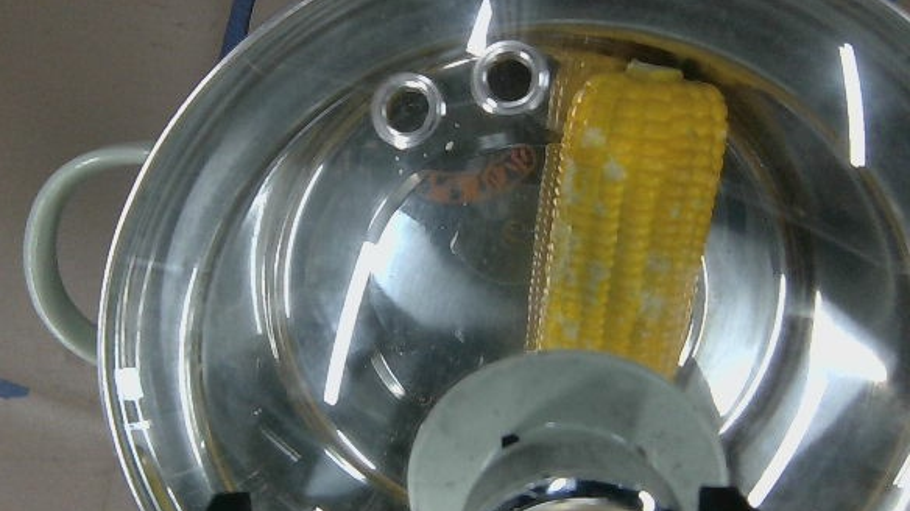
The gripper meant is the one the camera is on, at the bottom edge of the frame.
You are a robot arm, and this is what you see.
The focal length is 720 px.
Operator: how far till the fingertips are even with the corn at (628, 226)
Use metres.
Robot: roughly 0.064 metres
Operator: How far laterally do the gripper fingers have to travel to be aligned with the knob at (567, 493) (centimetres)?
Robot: right: 1.7 centimetres
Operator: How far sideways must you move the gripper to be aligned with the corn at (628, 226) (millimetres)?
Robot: right: 52 millimetres
